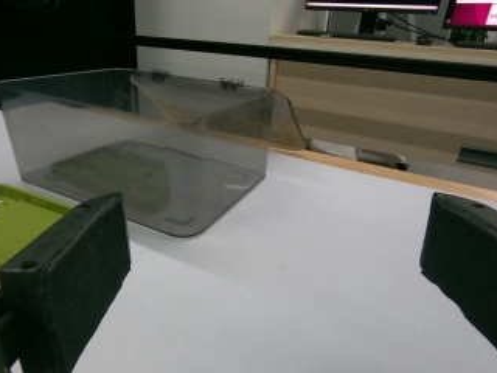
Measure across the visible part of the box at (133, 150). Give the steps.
Real size ≈ 25.2 cm
Opposite edges: (10, 136), (265, 165)
Size in the image = sqrt((265 - 10)^2 + (165 - 136)^2) = 257 px
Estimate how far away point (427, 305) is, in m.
0.22
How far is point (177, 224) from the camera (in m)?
0.27
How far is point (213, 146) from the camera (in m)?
0.26
